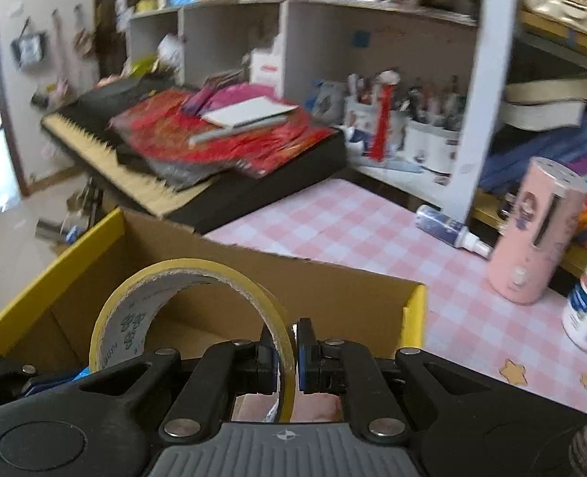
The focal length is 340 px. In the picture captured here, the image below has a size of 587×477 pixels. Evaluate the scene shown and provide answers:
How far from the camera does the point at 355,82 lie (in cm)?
69.0

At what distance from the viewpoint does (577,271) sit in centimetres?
37.0

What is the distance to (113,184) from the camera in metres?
0.541

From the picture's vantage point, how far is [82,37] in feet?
5.628

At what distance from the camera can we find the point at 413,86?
66.2 cm

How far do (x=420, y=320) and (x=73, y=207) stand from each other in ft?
4.965

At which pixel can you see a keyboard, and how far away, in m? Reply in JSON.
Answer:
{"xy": [119, 157], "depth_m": 0.536}

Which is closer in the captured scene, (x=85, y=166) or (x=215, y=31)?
(x=85, y=166)

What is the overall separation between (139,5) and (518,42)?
1.152 metres

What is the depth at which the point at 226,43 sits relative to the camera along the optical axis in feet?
3.091

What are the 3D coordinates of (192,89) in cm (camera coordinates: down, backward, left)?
(-37.9, -80.1, 25.3)

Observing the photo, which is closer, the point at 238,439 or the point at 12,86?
the point at 238,439

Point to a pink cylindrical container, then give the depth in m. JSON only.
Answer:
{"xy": [534, 232], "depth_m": 0.319}

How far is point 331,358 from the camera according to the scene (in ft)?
0.322

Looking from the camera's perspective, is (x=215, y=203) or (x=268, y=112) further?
(x=268, y=112)

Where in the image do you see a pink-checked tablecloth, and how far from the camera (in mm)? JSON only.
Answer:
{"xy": [343, 232], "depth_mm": 465}

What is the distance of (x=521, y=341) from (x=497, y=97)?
29.5 centimetres

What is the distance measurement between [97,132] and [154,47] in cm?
61.1

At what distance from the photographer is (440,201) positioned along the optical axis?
0.559m

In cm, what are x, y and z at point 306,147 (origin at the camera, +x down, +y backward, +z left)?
(-14.1, -53.0, -2.0)
